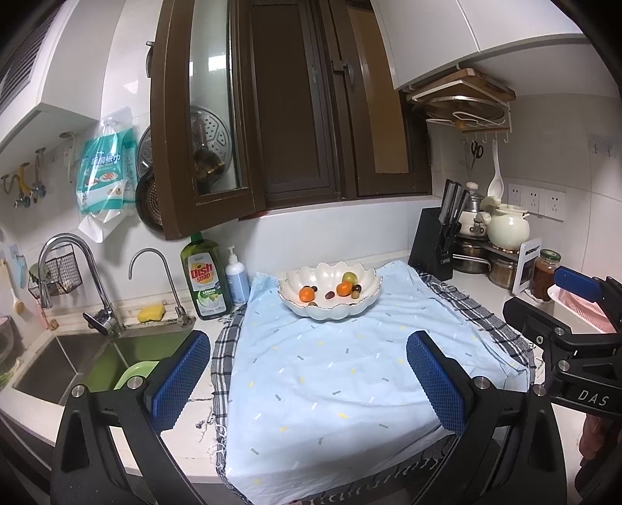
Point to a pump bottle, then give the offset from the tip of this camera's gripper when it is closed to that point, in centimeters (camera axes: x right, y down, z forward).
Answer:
(237, 282), offset (-20.3, 1.8, 53.6)

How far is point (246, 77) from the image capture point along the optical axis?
532mm

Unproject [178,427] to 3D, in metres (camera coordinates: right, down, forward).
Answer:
(-0.221, 0.280, 0.291)

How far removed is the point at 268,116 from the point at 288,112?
7.4 cm

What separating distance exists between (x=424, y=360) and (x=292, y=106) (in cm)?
90.6

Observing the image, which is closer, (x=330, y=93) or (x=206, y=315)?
(x=206, y=315)

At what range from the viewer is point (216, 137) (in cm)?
57.4

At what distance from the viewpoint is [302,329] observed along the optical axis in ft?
1.832

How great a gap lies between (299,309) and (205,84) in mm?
693

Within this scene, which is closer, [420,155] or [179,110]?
[179,110]

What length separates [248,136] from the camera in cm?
59.2

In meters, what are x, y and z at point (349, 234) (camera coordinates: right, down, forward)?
(0.138, -0.099, 0.785)

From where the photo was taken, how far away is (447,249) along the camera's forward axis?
67.8cm

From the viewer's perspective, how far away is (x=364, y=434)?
0.277 m

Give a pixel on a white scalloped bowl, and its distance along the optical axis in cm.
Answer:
(366,280), 68.9 cm

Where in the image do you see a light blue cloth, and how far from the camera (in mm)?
(342, 373), 409 mm

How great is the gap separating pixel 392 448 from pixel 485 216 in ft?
2.073

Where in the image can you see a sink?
(89, 361)

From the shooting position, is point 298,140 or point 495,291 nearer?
point 495,291

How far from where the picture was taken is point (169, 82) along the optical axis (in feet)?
1.045

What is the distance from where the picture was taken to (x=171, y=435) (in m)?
0.274
